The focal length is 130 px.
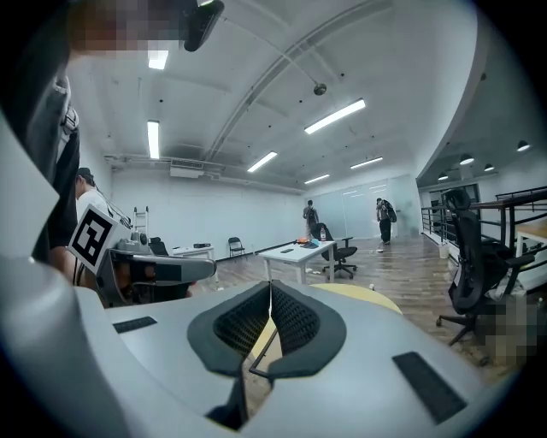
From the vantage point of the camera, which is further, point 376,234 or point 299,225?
point 299,225

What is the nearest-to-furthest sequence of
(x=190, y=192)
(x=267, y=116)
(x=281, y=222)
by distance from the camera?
1. (x=267, y=116)
2. (x=190, y=192)
3. (x=281, y=222)

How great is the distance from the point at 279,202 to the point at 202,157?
3.837 metres

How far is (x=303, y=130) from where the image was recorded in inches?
131.00

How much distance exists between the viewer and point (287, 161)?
5293mm

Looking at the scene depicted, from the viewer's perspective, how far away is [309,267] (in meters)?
2.833

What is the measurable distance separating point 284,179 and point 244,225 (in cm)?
296.7

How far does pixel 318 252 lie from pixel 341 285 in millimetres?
745

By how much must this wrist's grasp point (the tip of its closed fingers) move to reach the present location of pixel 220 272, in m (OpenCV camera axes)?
(-1.323, 1.391, 2.938)

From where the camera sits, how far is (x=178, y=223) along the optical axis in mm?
3467

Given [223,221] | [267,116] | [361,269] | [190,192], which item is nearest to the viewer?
[361,269]

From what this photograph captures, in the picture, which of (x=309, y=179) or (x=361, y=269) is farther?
(x=309, y=179)

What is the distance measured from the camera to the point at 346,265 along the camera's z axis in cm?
221.4

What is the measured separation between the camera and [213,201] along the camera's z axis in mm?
4269

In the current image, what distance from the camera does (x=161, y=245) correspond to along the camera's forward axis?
8.408 ft

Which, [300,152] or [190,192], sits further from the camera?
[300,152]

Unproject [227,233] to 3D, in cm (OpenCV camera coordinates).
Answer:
(-156.9, 62.7, 444.8)

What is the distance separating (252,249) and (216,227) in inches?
64.39

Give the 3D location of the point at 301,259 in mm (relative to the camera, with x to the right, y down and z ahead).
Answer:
(273, 401, 1147)

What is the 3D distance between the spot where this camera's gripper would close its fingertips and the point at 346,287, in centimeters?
74.3

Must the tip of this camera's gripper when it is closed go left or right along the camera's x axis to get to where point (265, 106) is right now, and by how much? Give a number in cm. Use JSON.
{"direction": "left", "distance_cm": 13.3}

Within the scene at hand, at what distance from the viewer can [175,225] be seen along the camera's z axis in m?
3.406

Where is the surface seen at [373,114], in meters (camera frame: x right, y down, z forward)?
(2.770, -2.773, 2.393)

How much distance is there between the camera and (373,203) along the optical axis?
4.571 m

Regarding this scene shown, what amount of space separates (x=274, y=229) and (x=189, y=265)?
5693mm

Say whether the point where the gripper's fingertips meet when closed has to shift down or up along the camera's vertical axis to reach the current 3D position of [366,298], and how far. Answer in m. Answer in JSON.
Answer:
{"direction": "down", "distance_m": 0.337}

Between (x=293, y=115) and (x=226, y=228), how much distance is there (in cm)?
405.1
